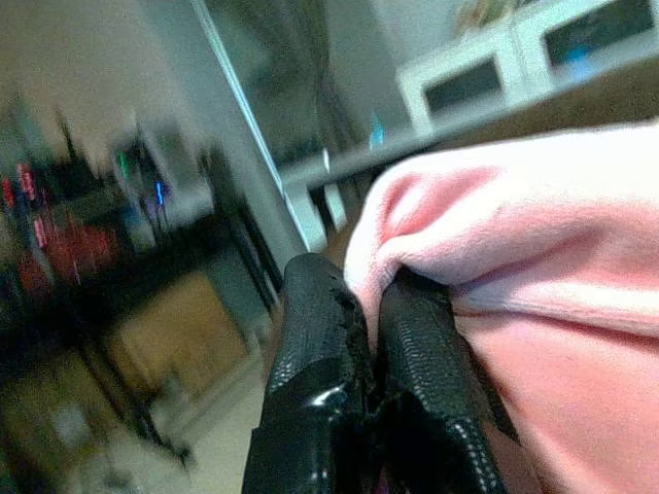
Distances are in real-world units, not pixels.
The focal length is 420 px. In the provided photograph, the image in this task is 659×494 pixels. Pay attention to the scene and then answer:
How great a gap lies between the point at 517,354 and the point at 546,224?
2.4 centimetres

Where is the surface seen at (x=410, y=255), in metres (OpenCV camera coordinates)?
(0.015, 0.002, 0.078)

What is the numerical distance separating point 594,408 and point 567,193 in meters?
0.04

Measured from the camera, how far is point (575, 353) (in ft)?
0.23

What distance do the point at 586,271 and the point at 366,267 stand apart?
3.8 cm

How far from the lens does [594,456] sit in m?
0.07

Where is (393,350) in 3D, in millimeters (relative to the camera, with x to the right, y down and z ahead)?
(10, 17, 66)

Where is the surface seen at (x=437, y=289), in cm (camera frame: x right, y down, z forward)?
(1.9, 0.9, 7.6)

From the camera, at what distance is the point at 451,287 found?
0.08 metres

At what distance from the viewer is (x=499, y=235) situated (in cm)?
7.5

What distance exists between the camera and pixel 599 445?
66mm

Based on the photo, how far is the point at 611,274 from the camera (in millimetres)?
70

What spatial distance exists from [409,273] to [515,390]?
1.10 inches

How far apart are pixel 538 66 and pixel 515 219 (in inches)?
49.08

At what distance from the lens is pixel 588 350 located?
6.9 centimetres

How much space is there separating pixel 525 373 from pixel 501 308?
12mm

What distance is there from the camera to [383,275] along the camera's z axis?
0.08 m

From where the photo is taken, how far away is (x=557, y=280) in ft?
0.24
